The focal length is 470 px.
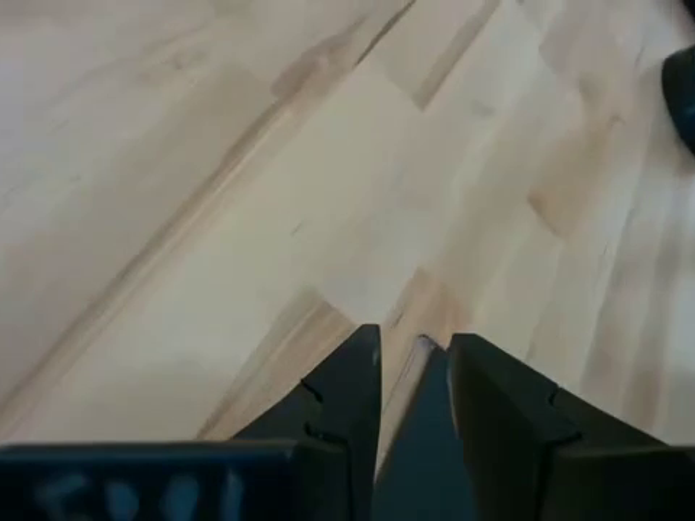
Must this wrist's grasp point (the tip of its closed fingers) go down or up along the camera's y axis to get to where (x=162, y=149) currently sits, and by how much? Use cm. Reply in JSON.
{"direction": "up", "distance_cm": 6.5}

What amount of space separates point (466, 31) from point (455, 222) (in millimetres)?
141

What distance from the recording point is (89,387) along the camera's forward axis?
0.162 metres

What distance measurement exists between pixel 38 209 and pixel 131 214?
0.029 m

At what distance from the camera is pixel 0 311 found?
0.156 metres

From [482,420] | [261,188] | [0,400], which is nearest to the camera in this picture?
[482,420]

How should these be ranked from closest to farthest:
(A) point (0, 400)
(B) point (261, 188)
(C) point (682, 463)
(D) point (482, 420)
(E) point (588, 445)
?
(C) point (682, 463) → (E) point (588, 445) → (D) point (482, 420) → (A) point (0, 400) → (B) point (261, 188)

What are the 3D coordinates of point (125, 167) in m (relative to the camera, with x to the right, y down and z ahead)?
(-0.085, -0.036, 0.185)

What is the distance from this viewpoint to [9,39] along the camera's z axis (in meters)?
0.176

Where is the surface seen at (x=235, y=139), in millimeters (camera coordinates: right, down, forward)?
(-49, -53, 209)

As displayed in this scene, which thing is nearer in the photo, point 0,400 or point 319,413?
point 319,413

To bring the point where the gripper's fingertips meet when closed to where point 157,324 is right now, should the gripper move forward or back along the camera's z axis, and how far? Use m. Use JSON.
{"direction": "forward", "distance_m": 0.068}

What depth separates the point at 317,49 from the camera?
0.801 feet

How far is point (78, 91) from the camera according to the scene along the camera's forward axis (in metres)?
0.183

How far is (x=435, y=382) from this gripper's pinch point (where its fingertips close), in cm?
13.0

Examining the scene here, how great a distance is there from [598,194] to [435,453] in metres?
0.237

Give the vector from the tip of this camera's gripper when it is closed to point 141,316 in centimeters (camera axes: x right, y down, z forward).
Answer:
(-9.1, 0.0, 6.6)

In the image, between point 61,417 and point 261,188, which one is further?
point 261,188

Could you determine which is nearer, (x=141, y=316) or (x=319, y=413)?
(x=319, y=413)

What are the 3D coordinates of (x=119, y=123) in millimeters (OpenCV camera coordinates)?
(-89, -53, 188)

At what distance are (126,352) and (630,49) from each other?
48.4 centimetres

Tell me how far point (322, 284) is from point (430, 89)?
145 mm

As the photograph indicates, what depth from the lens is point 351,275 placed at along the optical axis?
222 mm

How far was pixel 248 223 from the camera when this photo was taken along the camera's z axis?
0.203 metres

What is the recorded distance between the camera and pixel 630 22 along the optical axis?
0.434 m

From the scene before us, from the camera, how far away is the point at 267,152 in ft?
0.708

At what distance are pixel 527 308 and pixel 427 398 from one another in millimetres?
93
